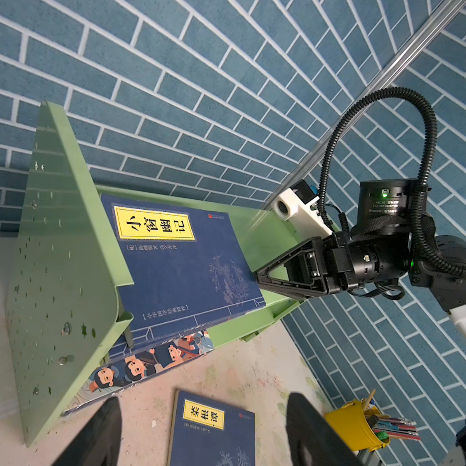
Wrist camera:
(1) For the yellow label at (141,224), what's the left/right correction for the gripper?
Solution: 58 mm to the left
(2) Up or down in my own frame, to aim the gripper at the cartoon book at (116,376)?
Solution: down
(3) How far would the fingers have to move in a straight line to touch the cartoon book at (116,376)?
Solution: approximately 269 mm
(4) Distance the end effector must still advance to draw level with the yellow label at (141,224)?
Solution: approximately 181 mm
